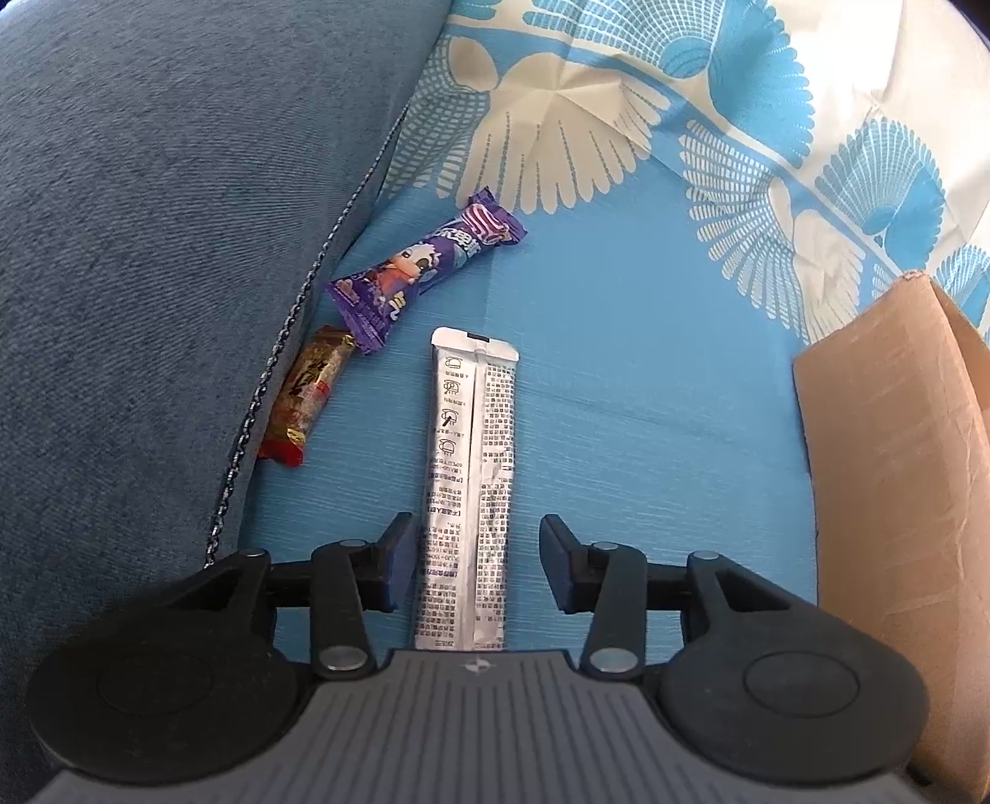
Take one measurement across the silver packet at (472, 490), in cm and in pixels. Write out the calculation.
Real size: about 3.3 cm
Edge pixels: (426, 488), (510, 493)
Size in pixels = sqrt((510 - 426)^2 + (493 - 488)^2) = 84 px
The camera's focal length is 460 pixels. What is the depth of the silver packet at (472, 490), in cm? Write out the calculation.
Depth = focal length * real size / size in pixels = 460 * 3.3 / 84 = 18.1 cm
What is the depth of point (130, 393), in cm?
6.8
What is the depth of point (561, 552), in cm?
11.0
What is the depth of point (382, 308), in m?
0.192
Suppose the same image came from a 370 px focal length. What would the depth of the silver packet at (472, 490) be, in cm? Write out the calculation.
Depth = focal length * real size / size in pixels = 370 * 3.3 / 84 = 14.5 cm
